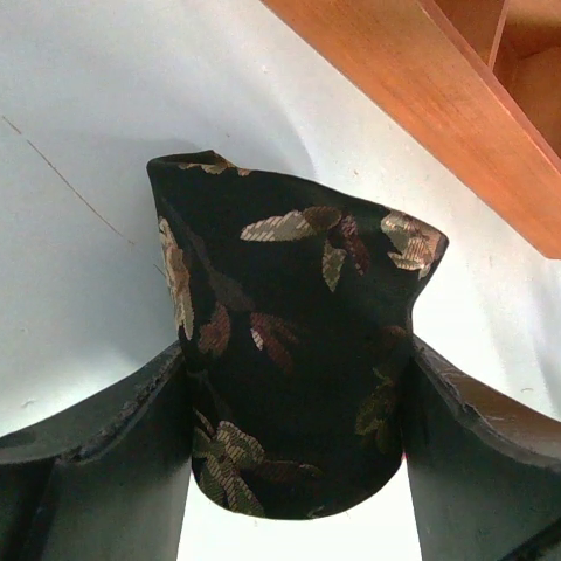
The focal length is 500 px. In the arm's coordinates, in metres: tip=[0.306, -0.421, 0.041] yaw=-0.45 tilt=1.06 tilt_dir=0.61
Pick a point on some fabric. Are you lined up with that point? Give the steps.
Fabric: pixel (299, 265)
Spot straight below the gripper: (239, 331)
Error right in the image ≈ -0.031 m, after correcting for the viewing angle (in raw pixels, the point is right of the landing spot)
Error up in the image ≈ 0.022 m
Image right, in the arm's axes = (cos(yaw), sin(yaw)) = (cos(-0.45), sin(-0.45)) = (0.900, -0.435)
Image up, in the arm's axes = (-sin(yaw), cos(yaw)) = (0.435, 0.900)
Move = error right × image right + error up × image up = -0.031 × (0.900, -0.435) + 0.022 × (0.435, 0.900) = (-0.018, 0.033) m
Target = tip + move = (0.306, -0.421) + (-0.018, 0.033) = (0.288, -0.388) m
Length of the move = √((-0.018)² + 0.033²) = 0.038 m
Lined up (within 0.02 m)? 0.038 ≥ 0.02, so no
